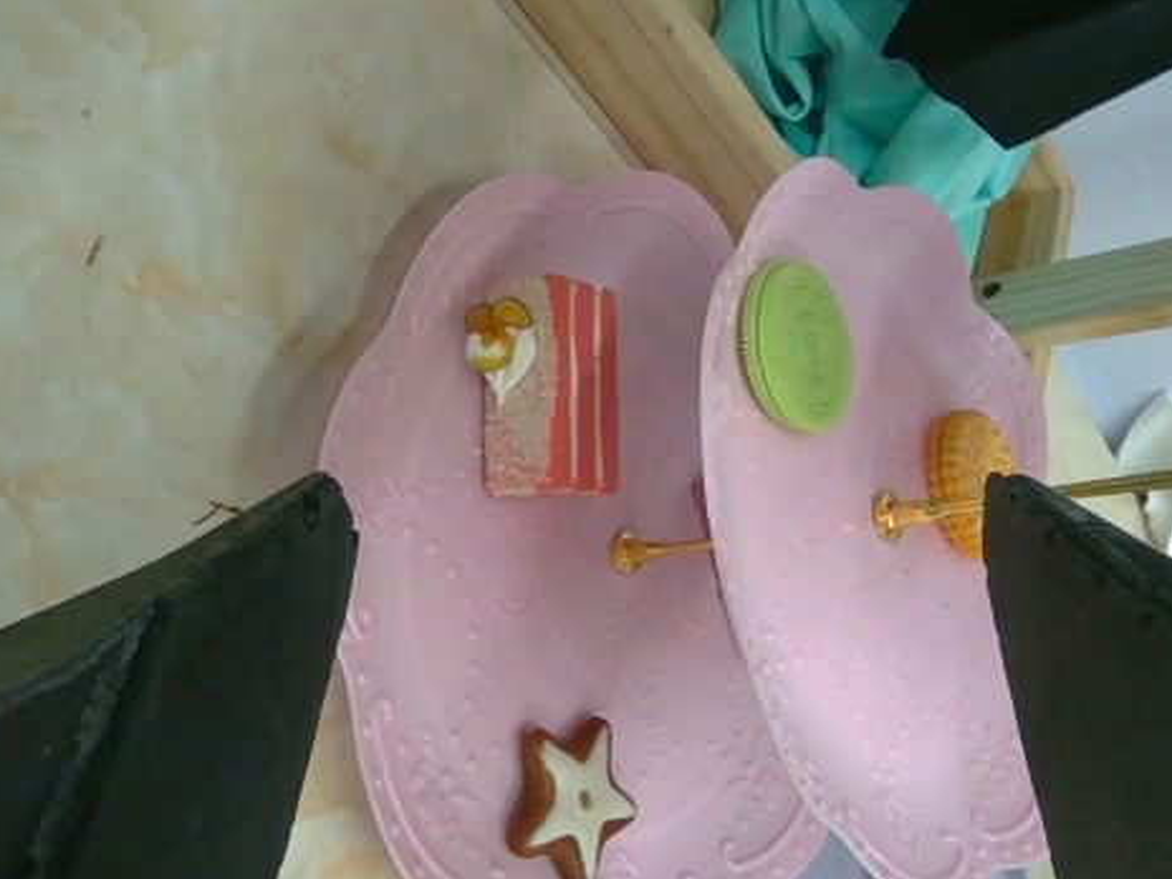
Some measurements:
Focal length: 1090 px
Before I go further, how long is the cake slice near column 546, row 324? Tell me briefly. Answer: 0.064 metres or so.
I'm trying to figure out if the star near column 577, row 809 or the green round near column 791, row 332 is closer to the camera. Which? Tell me briefly. Answer: The green round is in front.
What distance is the cake slice near column 546, row 324 from the camera at? Tell me briefly. Answer: 0.321 metres.
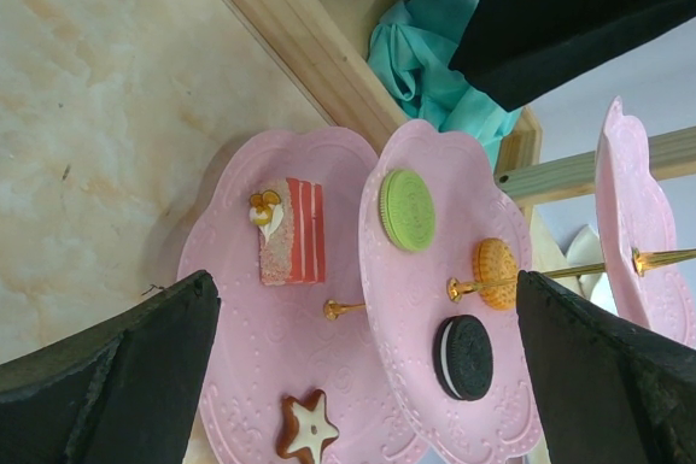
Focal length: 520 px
What distance is the cake slice near column 287, row 205 from the camera at? Tell me briefly. Answer: 0.317 metres.
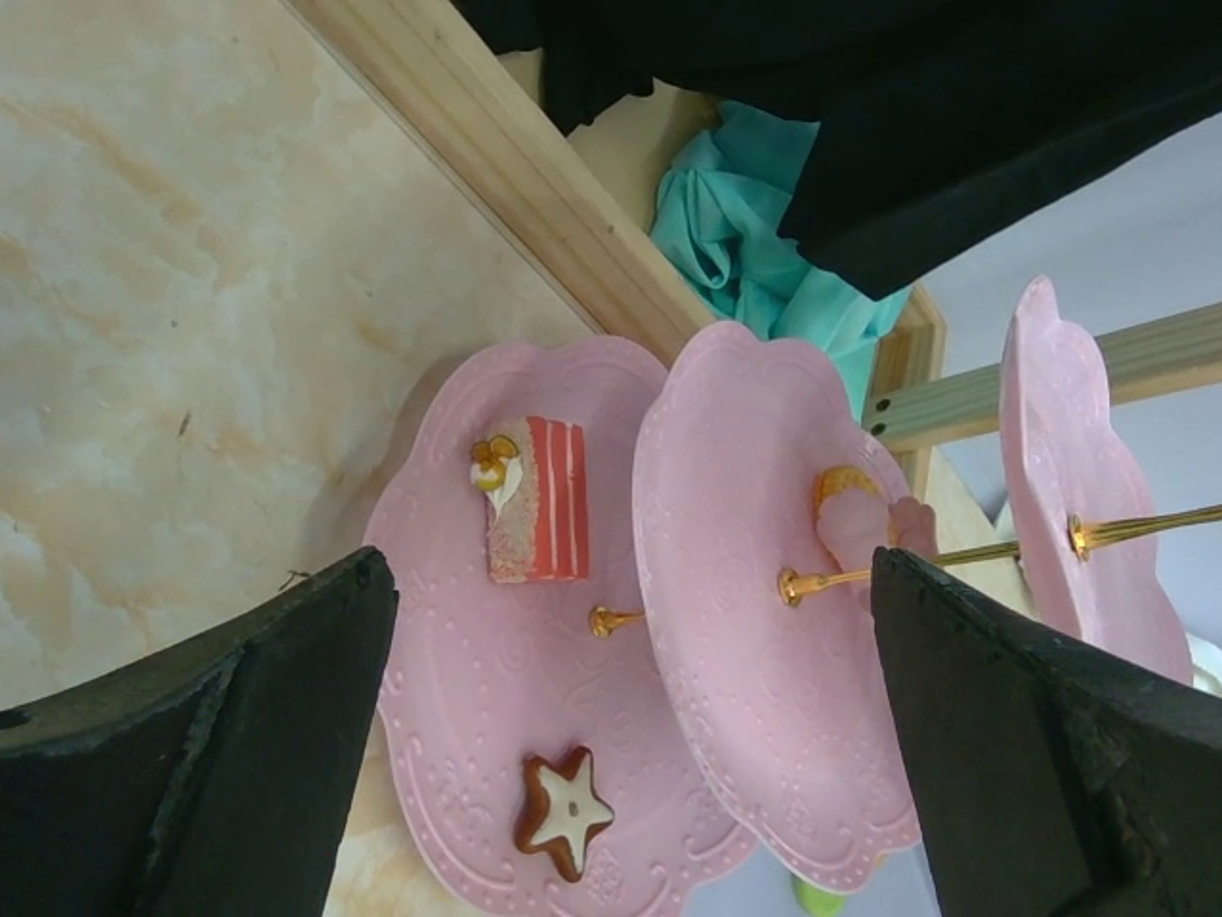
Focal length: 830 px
What distance is the pink cake slice near column 541, row 497 from the camera at? Tell me briefly. Answer: 0.324 metres.
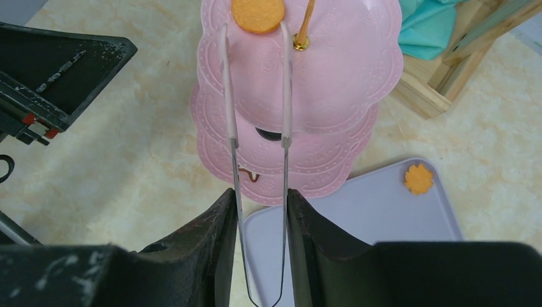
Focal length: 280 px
What distance is the orange sweet near column 418, row 176 from the camera at? Tell me briefly. Answer: 0.401 metres.
